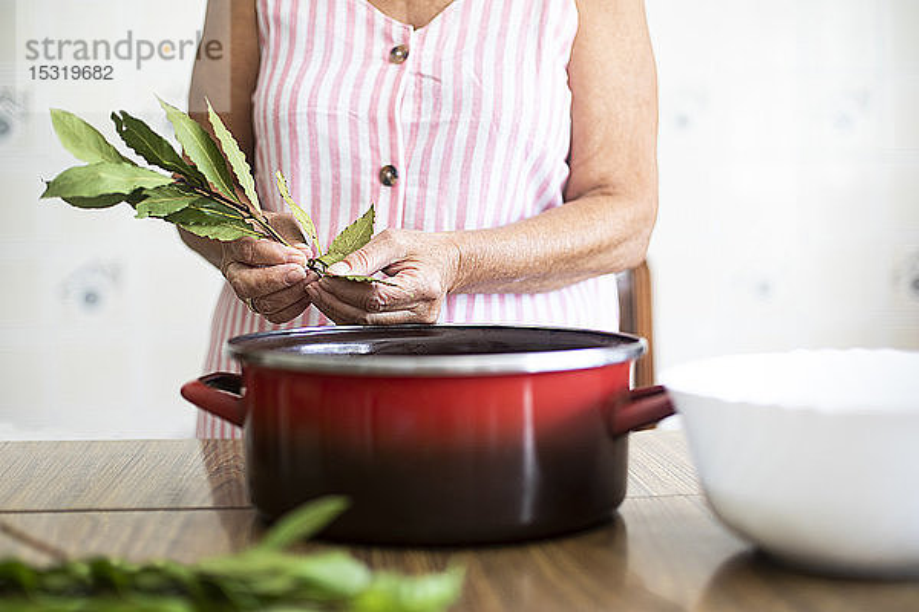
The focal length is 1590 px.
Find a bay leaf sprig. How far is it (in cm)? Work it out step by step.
Position in the image: (186, 182)
Edge pixels: (54, 127), (388, 283)
Span in pixels = sqrt((388 - 54)**2 + (283 - 127)**2) = 369 px
Real span ~ 28.0 cm
Distance = focal length * real span / span in pixels = 1590 * 28.0 / 369 = 120.7 cm
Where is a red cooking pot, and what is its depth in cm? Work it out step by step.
Position in the image: (435, 427)
Edge pixels: (183, 390), (670, 413)
Span in pixels = sqrt((670 - 183)**2 + (413 - 390)**2) = 488 px
Real span ~ 32.9 cm
Distance = focal length * real span / span in pixels = 1590 * 32.9 / 488 = 107.2 cm
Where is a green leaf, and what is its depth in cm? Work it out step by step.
Position in the image: (103, 181)
Edge pixels: (48, 185), (167, 176)
Span in pixels = sqrt((167 - 48)**2 + (185 - 176)**2) = 119 px
Real span ~ 8.5 cm
Distance = focal length * real span / span in pixels = 1590 * 8.5 / 119 = 113.6 cm
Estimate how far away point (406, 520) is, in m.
1.067
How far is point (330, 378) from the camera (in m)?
1.062
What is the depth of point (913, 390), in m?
1.157
